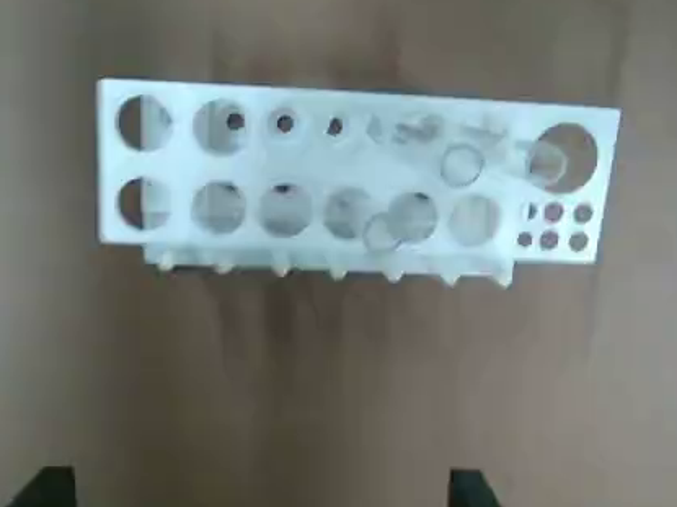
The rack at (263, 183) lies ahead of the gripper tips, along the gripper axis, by 12.5 centimeters.
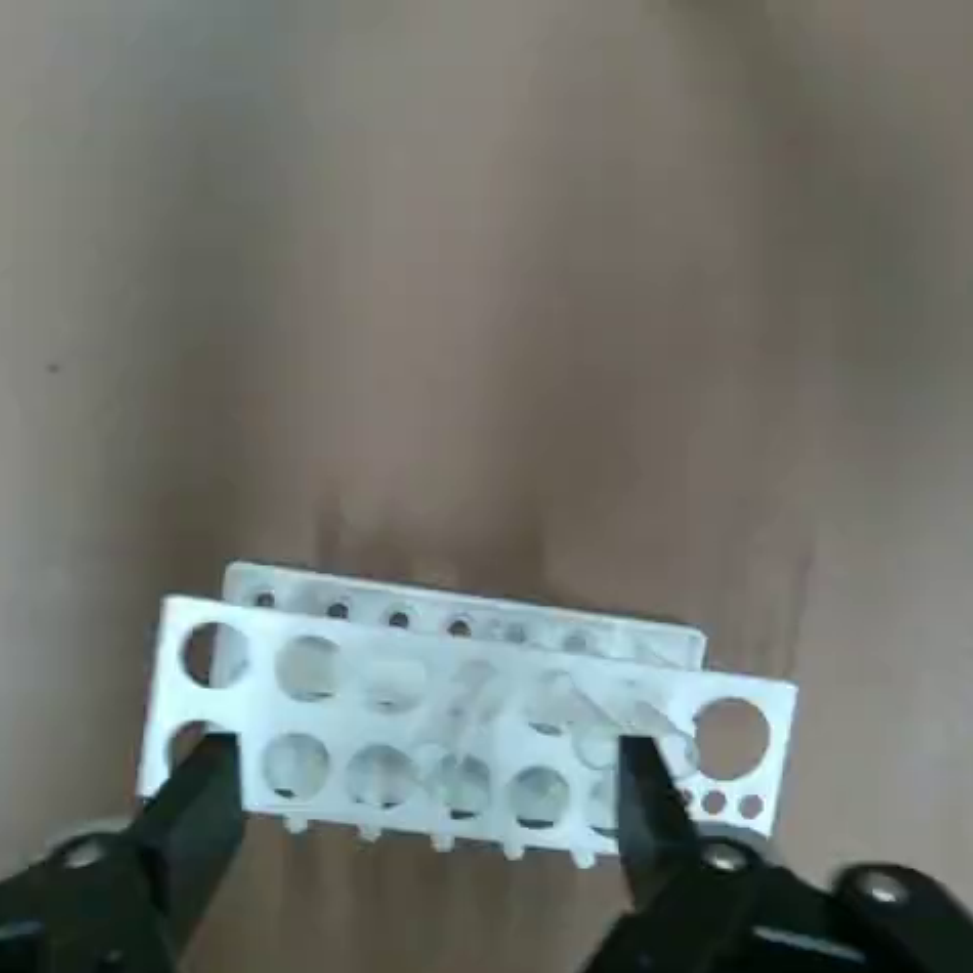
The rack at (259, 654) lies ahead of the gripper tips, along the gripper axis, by 10.8 centimeters.
